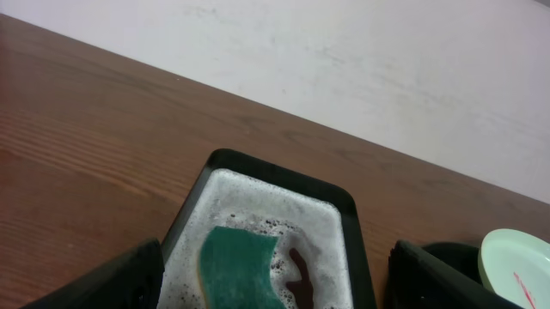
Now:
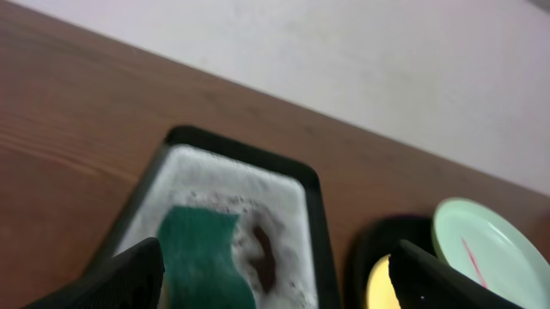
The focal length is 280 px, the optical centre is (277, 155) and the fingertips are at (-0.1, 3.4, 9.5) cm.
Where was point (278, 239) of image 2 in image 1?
[314, 263]
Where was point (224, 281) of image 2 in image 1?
[263, 304]
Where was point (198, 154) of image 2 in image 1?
[237, 176]
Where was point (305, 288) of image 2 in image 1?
out of view
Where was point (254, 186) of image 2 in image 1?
[291, 210]
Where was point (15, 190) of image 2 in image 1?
[77, 208]
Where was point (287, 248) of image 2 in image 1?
[324, 273]
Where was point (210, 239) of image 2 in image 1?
[250, 260]
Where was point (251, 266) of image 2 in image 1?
[288, 290]
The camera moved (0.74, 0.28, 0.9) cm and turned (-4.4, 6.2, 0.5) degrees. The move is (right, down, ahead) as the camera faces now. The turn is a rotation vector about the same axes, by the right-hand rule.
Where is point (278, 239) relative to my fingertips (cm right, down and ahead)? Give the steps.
In image 1: (314, 263)
Lens distortion: small
With the camera's turn undone = (314, 263) rotated by (4.4, -6.2, -0.5) degrees = (284, 238)
Parallax in x = 284 − 278 = 6 px, too small to triangulate
Estimated depth ≈ 29.0 cm
Right of the camera = (x − centre x) × depth ÷ focal length = (278 − 277) × 29.0 ÷ 280 = 0.1 cm
Down from the camera = (y − centre y) × depth ÷ focal length = (239 − 155) × 29.0 ÷ 280 = 8.7 cm
From the fingertips = (right, down, depth) − fingertips = (0.1, 8.7, 29.0) − (-0.1, 3.4, 9.5) = (0.2, 5.3, 19.5) cm
Is that point where the fingertips would close? no
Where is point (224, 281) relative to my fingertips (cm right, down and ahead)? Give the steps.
In image 1: (263, 304)
Lens distortion: small
With the camera's turn undone = (263, 304) rotated by (4.4, -6.2, -0.5) degrees = (235, 279)
Parallax in x = 235 − 224 = 11 px
Pixels from centre = 235 − 277 = -42 px
Depth = (focal length × move right − pixels from centre × move ahead) ÷ parallax = (280 × 0.74 − (-42) × 0.9) ÷ 11 = (207.2 − (-37.8)) ÷ 11 = 245 ÷ 11 = 22.3 cm
Right of the camera = (x − centre x) × depth ÷ focal length = (224 − 277) × 22.3 ÷ 280 = -4.2 cm
Down from the camera = (y − centre y) × depth ÷ focal length = (281 − 155) × 22.3 ÷ 280 = 10.0 cm
From the fingertips = (right, down, depth) − fingertips = (-4.2, 10.0, 22.3) − (-0.1, 3.4, 9.5) = (-4.1, 6.6, 12.8) cm
Is that point where the fingertips would close? no
